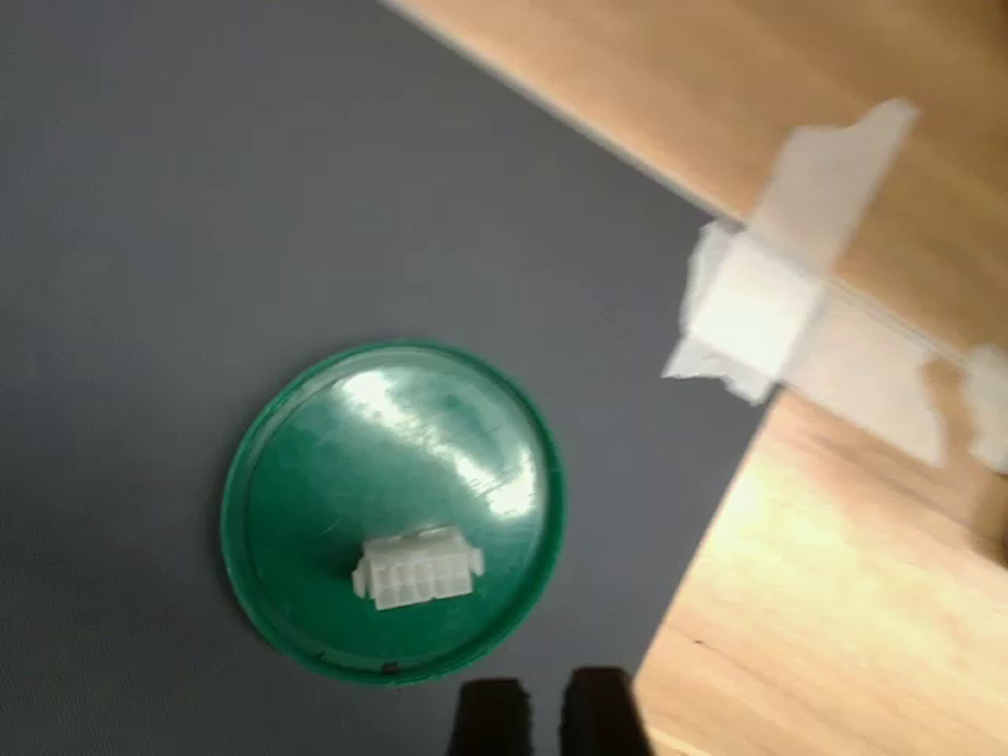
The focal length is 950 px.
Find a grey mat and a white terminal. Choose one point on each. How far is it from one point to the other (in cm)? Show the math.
Grey mat: pixel (189, 189), depth ≈ 23.2 cm
White terminal: pixel (418, 566), depth ≈ 22.4 cm
Gap in the image plane ≈ 10.5 cm
Depth gap = 23.2 − 22.4 = 0.8 cm
Distance = √(gap in the image plane² + depth gap²) = √(10.5² + 0.8²) = 10.5 cm
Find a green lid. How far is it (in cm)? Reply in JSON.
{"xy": [300, 471], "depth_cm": 23.8}
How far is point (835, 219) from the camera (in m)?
0.27
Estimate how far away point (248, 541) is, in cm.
23.6
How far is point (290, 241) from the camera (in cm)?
23.8
